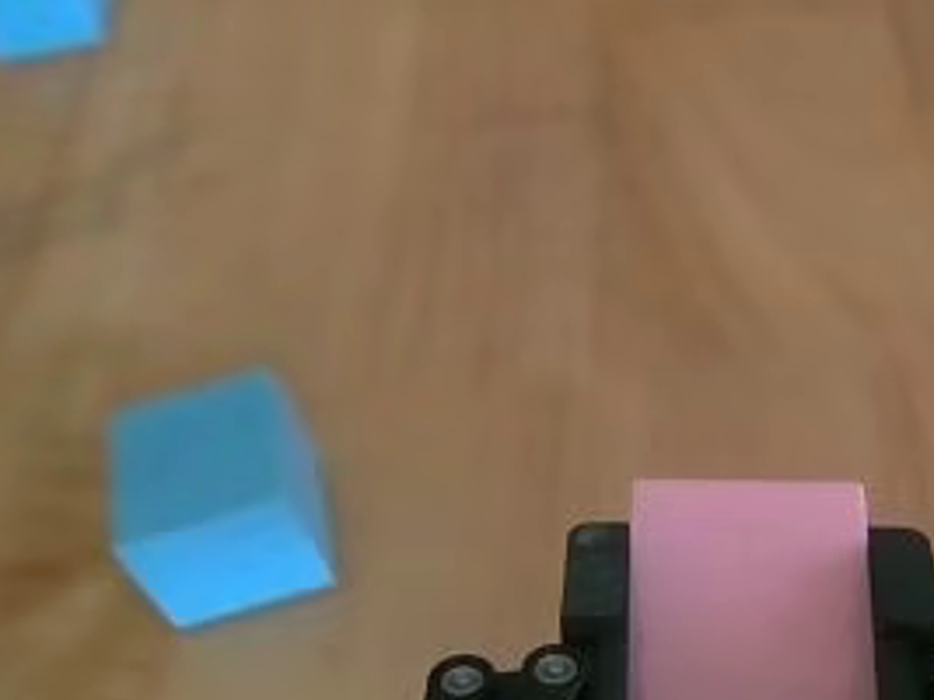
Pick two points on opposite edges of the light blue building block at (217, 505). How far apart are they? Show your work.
Physical size ≈ 4.2 cm
Edge pixels: (184, 388), (247, 611)
Apparent size = √((247 - 184)² + (611 - 388)²) = 232 px
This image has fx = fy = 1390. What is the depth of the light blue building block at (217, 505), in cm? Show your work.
Depth = focal length × physical size / apparent size = 1390 × 4.2 / 232 = 25.2 cm
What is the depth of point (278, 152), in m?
0.338
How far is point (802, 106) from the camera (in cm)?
33.1
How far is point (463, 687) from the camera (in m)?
0.139
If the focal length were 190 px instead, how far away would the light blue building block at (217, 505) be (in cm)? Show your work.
Depth = focal length × physical size / apparent size = 190 × 4.2 / 232 = 3.4 cm
